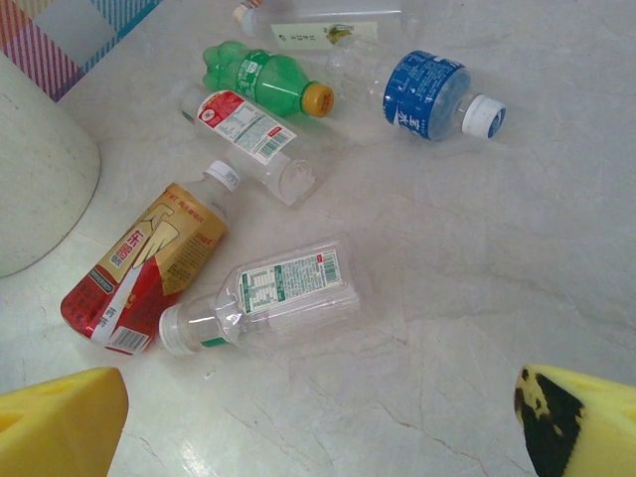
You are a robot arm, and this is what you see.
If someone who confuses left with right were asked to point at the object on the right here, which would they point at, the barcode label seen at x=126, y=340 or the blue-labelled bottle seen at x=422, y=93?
the barcode label

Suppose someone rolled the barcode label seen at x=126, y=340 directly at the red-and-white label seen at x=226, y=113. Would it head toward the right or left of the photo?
right

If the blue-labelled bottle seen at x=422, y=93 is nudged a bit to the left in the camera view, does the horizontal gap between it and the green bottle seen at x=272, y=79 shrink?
yes

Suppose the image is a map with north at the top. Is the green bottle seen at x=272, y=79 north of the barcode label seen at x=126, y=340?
yes

